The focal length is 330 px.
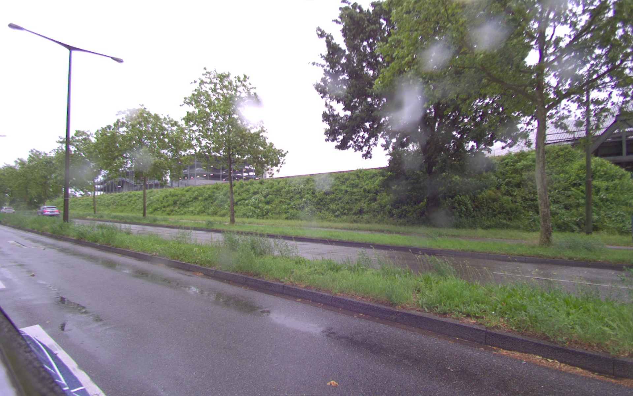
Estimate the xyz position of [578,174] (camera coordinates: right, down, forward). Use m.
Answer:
(17.67, -1.48, 21.78)

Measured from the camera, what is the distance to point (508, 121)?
66.1 ft

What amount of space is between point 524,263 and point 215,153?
20.1 metres

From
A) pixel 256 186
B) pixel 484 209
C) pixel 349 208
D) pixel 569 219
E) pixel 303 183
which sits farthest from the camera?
pixel 256 186

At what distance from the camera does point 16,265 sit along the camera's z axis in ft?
27.9

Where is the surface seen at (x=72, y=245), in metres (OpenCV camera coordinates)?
(-9.48, 1.87, 13.02)

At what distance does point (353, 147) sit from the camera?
85.7ft

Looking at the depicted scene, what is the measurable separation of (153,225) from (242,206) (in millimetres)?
16377

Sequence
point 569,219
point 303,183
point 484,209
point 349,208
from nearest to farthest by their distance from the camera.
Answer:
point 569,219 → point 484,209 → point 349,208 → point 303,183

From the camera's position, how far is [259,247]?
8157 millimetres

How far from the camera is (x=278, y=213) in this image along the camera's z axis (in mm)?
36833

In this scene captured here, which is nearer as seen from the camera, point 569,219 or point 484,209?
point 569,219

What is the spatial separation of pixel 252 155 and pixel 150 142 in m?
15.1

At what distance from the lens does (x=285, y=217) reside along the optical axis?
34.4 m

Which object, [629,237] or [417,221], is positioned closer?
[629,237]

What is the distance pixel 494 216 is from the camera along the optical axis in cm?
2270

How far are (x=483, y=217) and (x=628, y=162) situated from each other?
41.8 feet

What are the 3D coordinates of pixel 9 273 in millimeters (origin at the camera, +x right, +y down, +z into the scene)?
(-6851, 1677, 7452)

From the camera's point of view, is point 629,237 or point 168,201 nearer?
point 629,237

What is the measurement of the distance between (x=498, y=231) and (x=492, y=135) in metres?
5.79

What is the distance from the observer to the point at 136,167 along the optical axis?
33.6 m

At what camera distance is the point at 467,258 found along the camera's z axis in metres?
10.8

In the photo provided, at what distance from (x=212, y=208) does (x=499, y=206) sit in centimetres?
3653
